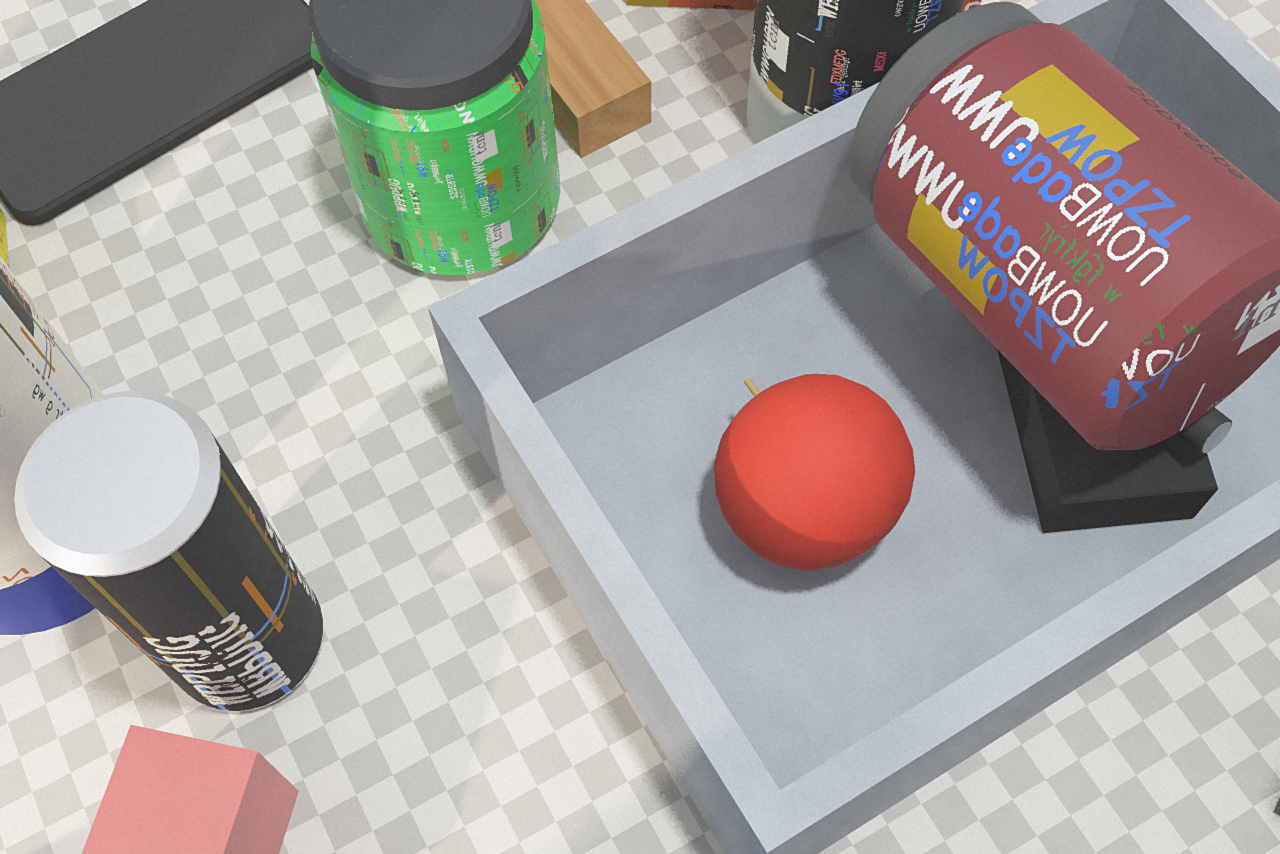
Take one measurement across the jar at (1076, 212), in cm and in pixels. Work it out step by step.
Actual span ~ 14.9 cm
Endpoints: (914, 45), (1242, 383)
Span in pixels = sqrt((1242 - 914)**2 + (383 - 45)**2) = 471 px
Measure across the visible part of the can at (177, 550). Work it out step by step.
Actual span ~ 5.2 cm
Endpoints: (109, 619), (244, 484)
Span in pixels = sqrt((244 - 109)**2 + (619 - 484)**2) = 191 px
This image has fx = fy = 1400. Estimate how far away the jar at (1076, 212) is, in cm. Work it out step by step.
Distance = focal length * actual span / span in pixels = 1400 * 14.9 / 471 = 44.3 cm
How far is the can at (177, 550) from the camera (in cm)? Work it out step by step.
Distance = focal length * actual span / span in pixels = 1400 * 5.2 / 191 = 38.1 cm
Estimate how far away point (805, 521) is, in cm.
43.7
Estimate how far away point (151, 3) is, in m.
0.603
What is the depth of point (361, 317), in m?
0.539
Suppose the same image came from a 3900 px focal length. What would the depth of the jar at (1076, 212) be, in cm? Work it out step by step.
Distance = focal length * actual span / span in pixels = 3900 * 14.9 / 471 = 123.4 cm
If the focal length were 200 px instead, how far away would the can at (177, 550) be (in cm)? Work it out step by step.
Distance = focal length * actual span / span in pixels = 200 * 5.2 / 191 = 5.4 cm
